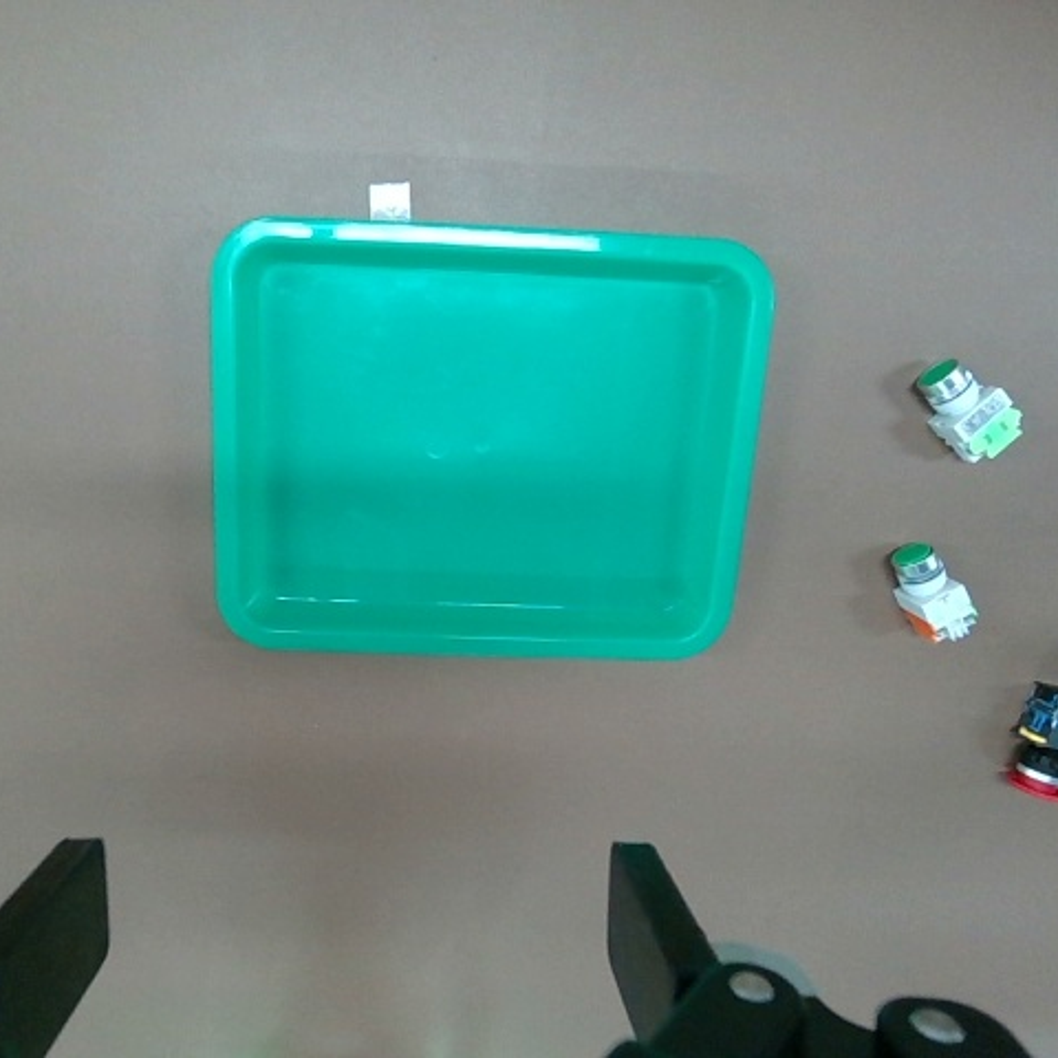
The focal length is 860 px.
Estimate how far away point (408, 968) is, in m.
0.65
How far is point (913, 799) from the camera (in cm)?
62.5
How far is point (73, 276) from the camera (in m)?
0.51
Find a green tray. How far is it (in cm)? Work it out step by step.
Pixel: (483, 430)
Edges: (215, 431), (753, 450)
Span in the image = sqrt((753 - 215)^2 + (450 - 431)^2) = 538 px
True span: about 32.7 cm
Distance from the camera = focal length * true span / span in the image = 860 * 32.7 / 538 = 52.3 cm
